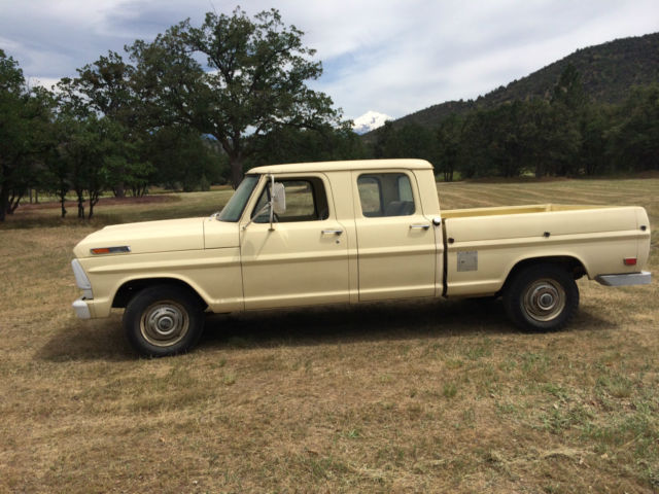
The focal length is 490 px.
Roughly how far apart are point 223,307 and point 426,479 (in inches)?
112

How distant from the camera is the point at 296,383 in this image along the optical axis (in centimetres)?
443

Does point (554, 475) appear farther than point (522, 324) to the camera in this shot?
No

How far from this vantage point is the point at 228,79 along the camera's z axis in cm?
2547

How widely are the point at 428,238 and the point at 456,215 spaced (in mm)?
1556

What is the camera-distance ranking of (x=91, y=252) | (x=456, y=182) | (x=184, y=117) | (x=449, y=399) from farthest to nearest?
(x=456, y=182)
(x=184, y=117)
(x=91, y=252)
(x=449, y=399)

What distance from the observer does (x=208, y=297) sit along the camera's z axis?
16.6 ft

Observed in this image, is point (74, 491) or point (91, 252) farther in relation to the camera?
point (91, 252)

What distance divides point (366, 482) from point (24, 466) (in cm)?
229

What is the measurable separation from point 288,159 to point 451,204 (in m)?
9.38

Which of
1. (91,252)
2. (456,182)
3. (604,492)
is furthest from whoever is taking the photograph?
(456,182)

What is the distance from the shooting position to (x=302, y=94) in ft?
84.5

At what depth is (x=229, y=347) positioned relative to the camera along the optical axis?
545 cm

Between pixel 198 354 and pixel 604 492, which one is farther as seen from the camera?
pixel 198 354

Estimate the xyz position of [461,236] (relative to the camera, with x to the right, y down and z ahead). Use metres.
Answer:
(1.44, -0.12, 5.31)

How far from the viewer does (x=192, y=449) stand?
3.41m

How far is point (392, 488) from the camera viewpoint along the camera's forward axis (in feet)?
9.59

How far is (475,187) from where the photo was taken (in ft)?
140

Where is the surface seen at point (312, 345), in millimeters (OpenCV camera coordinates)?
(-189, 1096, 5445)

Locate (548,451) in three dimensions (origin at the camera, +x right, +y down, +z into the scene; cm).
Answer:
(145, 136, 324)

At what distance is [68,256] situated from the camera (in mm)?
12422

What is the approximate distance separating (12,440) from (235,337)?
2.49m

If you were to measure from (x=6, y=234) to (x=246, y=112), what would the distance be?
1113 cm
